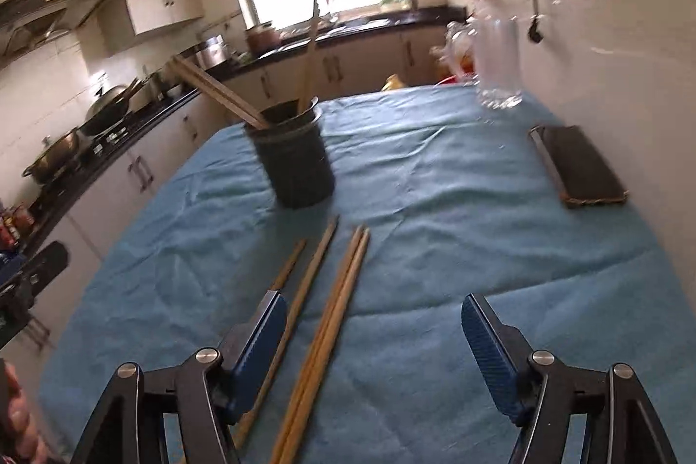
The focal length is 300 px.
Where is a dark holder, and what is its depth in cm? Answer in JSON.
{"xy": [290, 148], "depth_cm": 28.0}
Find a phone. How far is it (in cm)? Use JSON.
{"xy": [583, 179], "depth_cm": 25.3}
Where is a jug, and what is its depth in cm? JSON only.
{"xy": [491, 36], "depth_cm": 37.7}
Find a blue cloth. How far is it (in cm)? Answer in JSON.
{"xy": [450, 186], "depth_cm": 30.2}
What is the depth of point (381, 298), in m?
0.216
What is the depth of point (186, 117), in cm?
124.8
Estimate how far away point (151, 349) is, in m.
0.203
